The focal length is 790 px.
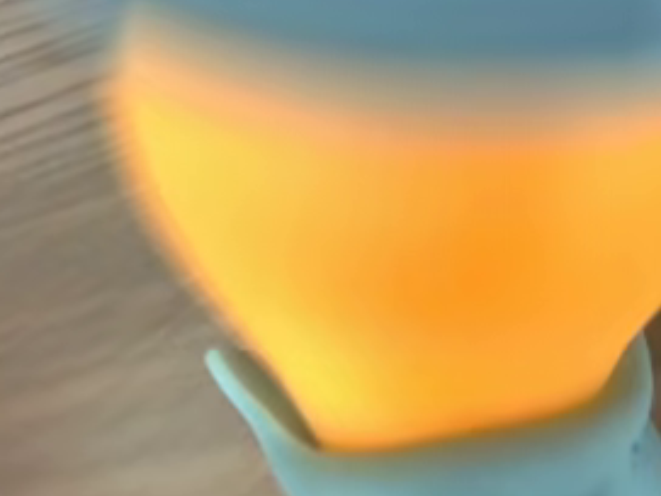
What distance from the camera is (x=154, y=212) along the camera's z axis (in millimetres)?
117

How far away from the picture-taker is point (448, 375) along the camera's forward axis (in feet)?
0.217

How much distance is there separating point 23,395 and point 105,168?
0.046 meters

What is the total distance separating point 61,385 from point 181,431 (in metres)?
0.020

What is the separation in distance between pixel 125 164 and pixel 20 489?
71mm

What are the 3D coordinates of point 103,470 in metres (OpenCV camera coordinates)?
(-0.038, 0.038, 0.144)

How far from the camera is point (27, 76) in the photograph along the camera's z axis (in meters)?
0.110

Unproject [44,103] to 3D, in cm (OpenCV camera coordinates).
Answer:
(-3.7, -1.9, 11.1)

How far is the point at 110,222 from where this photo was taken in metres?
0.119

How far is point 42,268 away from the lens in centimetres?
12.5

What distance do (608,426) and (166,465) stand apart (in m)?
0.092

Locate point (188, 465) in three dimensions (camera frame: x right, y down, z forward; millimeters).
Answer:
(-23, 37, 140)

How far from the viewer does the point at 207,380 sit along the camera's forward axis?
5.12 inches

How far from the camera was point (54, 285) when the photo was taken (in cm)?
12.6

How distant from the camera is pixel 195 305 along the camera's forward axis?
0.404 feet

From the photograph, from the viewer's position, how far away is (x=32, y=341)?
0.132m
